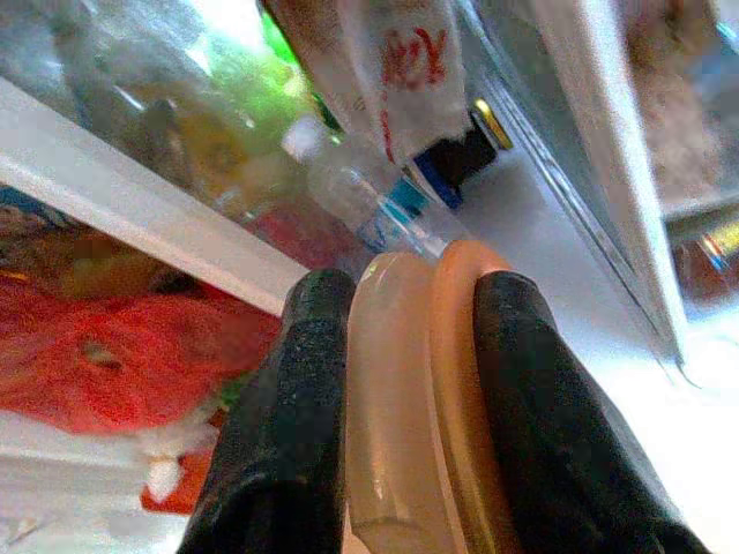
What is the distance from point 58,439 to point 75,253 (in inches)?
4.67

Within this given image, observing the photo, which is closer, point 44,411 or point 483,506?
point 483,506

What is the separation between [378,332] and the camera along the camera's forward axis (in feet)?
0.263

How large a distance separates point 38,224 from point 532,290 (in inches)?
11.46

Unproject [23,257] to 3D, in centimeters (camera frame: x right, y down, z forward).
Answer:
(-20.7, -1.1, 27.4)

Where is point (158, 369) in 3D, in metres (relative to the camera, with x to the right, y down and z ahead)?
(-0.132, 0.057, 0.287)

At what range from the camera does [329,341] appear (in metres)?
0.072

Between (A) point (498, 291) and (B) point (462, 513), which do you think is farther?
(A) point (498, 291)

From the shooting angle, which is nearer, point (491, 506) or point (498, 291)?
point (491, 506)

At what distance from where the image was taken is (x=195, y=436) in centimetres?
33.1

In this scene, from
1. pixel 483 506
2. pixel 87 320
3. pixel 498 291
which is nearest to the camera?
pixel 483 506

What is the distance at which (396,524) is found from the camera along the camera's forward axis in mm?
63

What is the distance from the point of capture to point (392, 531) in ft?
0.207

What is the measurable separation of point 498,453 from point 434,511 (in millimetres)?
12

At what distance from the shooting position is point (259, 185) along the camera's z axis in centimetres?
33.5

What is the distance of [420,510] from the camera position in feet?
0.208

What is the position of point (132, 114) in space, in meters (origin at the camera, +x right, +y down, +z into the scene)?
(-0.149, -0.101, 0.288)

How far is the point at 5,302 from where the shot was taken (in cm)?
26.9

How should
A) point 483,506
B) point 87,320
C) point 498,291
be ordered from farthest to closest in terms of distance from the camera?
point 87,320 > point 498,291 > point 483,506

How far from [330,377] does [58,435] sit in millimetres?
309

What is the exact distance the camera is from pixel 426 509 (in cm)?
6.4

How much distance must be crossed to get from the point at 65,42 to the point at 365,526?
12.44 inches

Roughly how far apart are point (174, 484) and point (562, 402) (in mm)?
346
